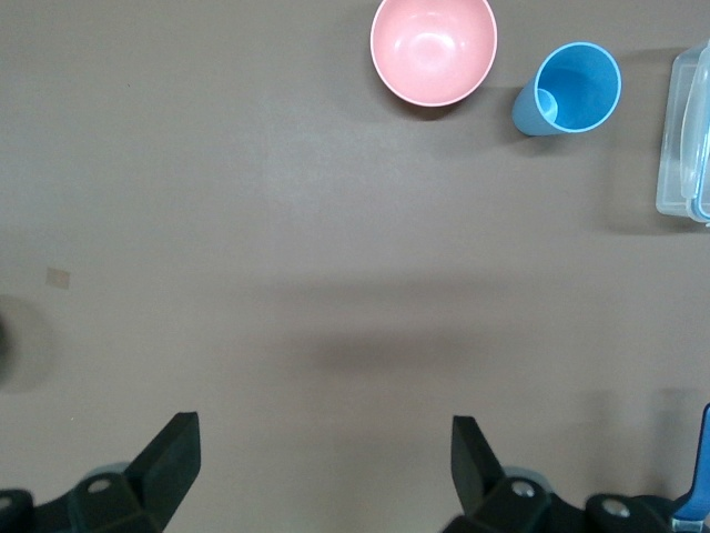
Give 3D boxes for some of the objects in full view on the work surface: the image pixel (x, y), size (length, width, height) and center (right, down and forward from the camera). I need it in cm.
- blue cup: [577, 87], [8.5, 8.0, 10.5], [21.6, -18.2, 46.4] cm

